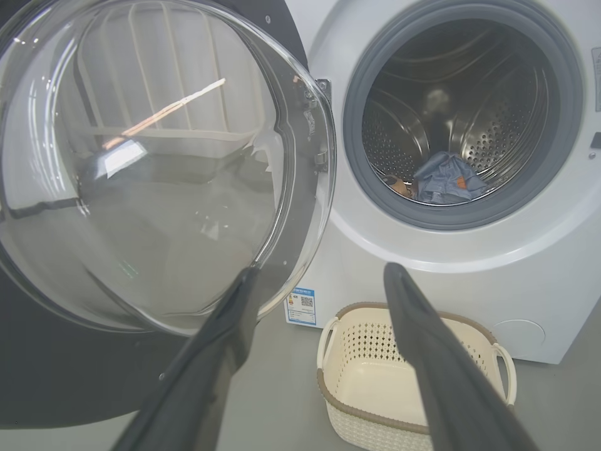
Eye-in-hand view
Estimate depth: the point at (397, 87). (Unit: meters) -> 0.649 m, roughly.
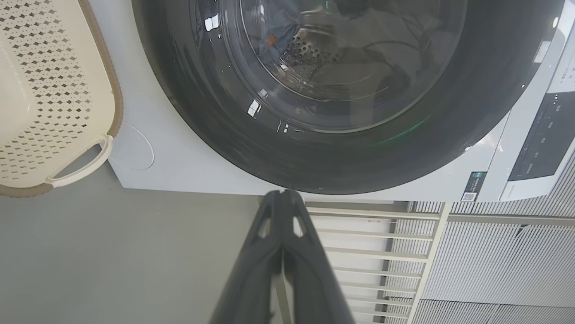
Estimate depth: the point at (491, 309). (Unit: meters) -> 1.670 m, roughly.
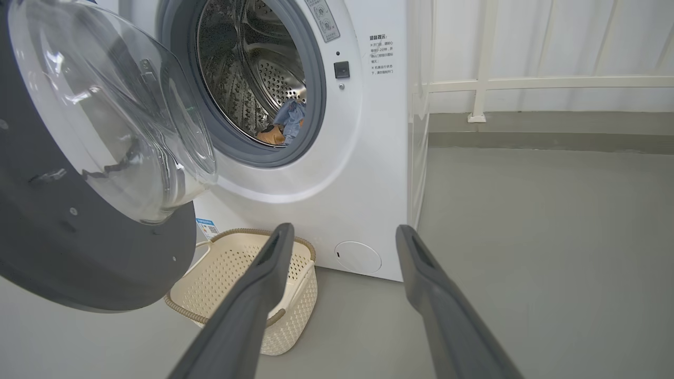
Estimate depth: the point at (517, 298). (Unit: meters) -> 0.482 m, roughly.
